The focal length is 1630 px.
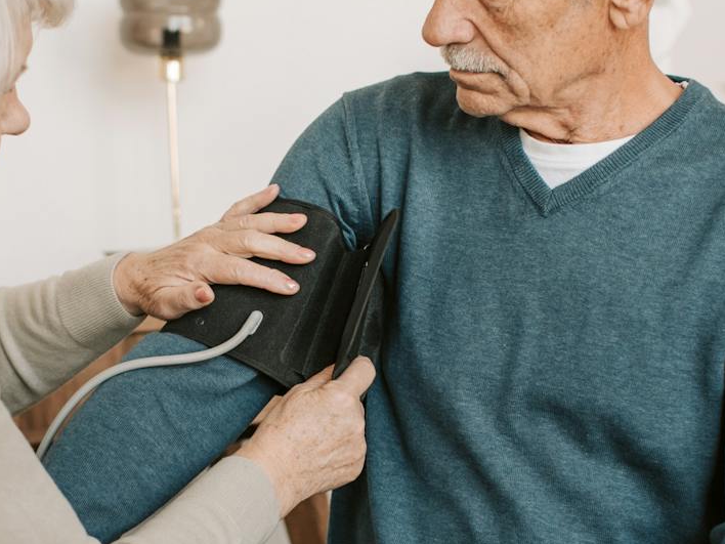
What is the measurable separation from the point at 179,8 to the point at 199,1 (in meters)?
0.04

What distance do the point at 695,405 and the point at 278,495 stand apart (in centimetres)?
38

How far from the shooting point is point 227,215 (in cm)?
157

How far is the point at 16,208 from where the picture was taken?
2830 mm

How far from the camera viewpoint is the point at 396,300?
1554mm

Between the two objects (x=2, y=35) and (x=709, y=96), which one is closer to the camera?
(x=2, y=35)

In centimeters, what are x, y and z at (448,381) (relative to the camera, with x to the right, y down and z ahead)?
(8, 10, 149)

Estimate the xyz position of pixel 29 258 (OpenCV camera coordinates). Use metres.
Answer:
(-0.59, -0.02, 2.85)

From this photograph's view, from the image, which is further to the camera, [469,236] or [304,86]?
[304,86]

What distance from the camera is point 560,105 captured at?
1515mm

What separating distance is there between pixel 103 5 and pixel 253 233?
58.7 inches

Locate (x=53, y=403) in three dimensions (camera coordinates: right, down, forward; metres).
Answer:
(-0.48, 0.20, 2.52)

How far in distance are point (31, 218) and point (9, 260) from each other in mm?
83

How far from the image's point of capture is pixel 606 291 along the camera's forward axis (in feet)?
4.77

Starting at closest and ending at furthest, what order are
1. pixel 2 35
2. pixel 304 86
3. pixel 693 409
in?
1. pixel 2 35
2. pixel 693 409
3. pixel 304 86

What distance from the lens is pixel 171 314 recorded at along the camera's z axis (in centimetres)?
150

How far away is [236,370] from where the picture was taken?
1.46 metres

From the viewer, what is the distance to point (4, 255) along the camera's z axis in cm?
283

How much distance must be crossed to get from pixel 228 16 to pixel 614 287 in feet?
5.31

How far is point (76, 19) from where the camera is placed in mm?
2853

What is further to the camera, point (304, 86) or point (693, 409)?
point (304, 86)

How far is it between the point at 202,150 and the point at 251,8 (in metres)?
0.27

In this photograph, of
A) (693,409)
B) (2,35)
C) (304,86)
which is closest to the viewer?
(2,35)
